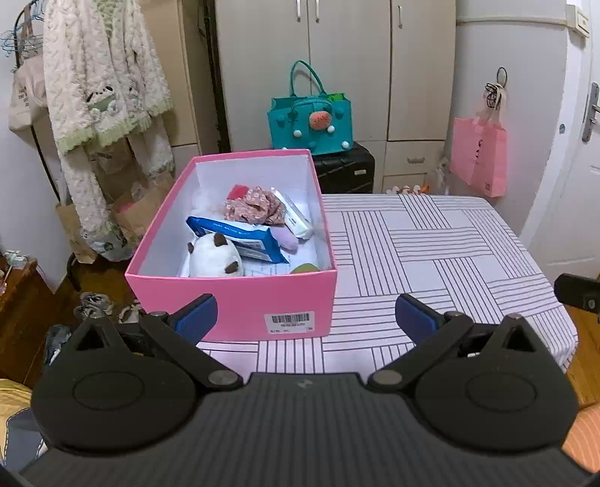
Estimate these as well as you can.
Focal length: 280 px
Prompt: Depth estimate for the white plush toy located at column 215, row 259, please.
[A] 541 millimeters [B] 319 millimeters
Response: B

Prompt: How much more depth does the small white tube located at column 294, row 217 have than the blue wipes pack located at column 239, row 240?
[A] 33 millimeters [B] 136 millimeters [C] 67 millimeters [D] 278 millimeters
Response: C

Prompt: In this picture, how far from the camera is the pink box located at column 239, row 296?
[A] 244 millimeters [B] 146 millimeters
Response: A

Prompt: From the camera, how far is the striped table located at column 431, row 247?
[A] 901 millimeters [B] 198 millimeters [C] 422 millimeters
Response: C

